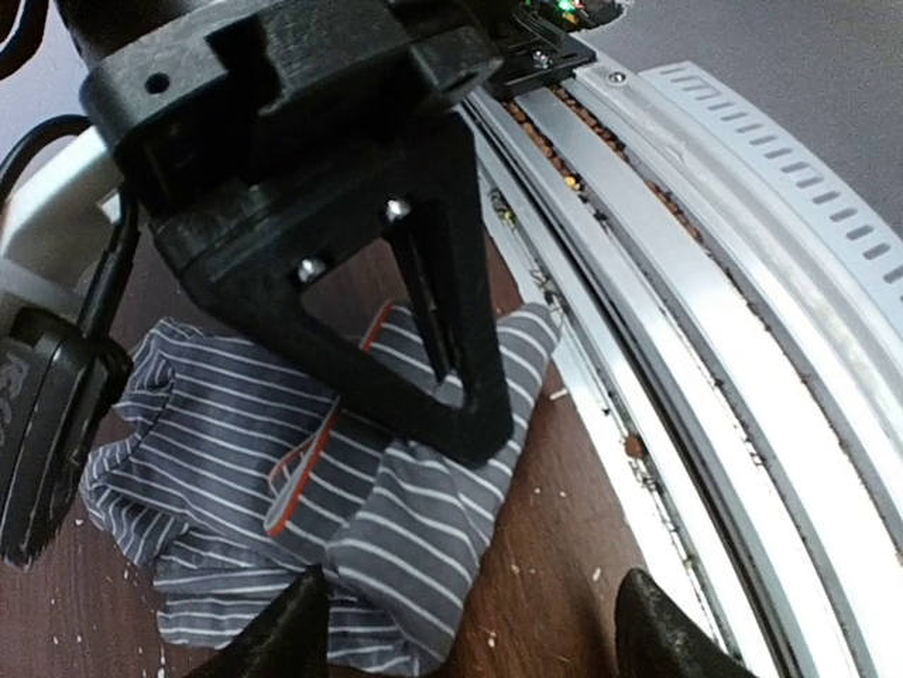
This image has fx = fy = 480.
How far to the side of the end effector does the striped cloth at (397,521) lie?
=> 1.7 cm to the left
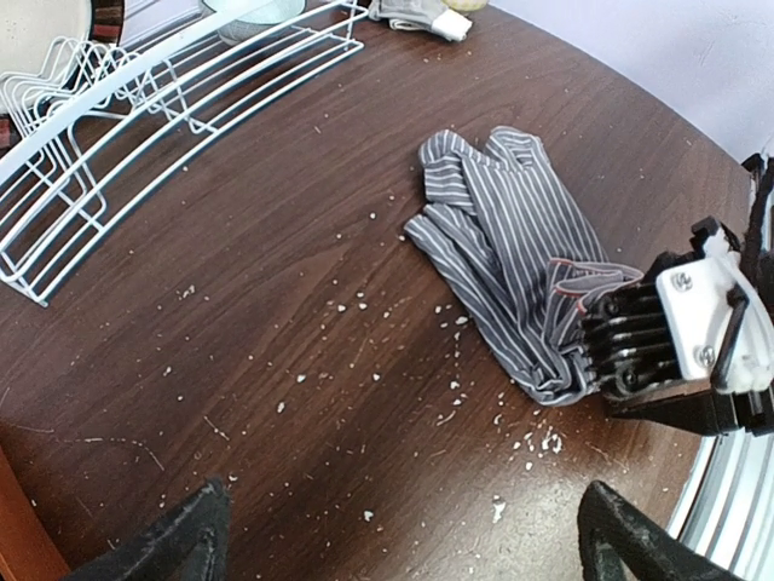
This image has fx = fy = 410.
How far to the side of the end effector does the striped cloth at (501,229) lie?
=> 5.9 cm to the right
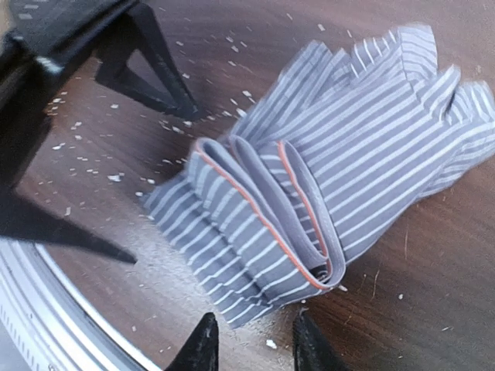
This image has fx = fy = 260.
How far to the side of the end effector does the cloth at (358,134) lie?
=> 5.1 cm to the right
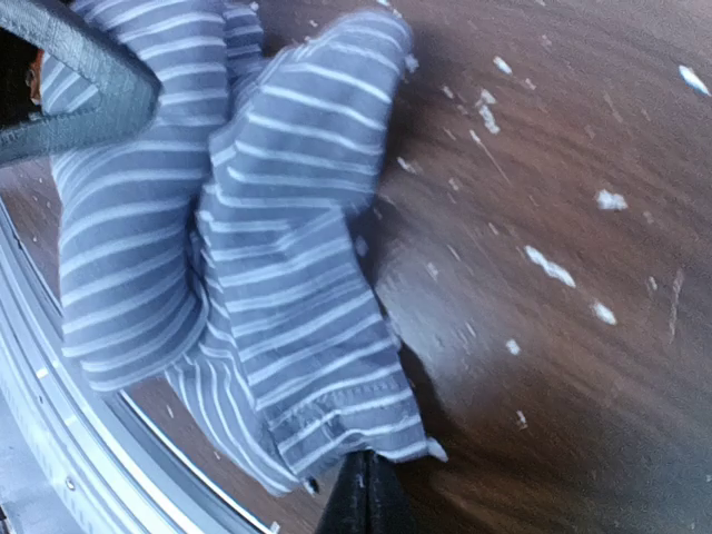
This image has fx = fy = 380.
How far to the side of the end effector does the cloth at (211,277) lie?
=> 3.9 cm to the left
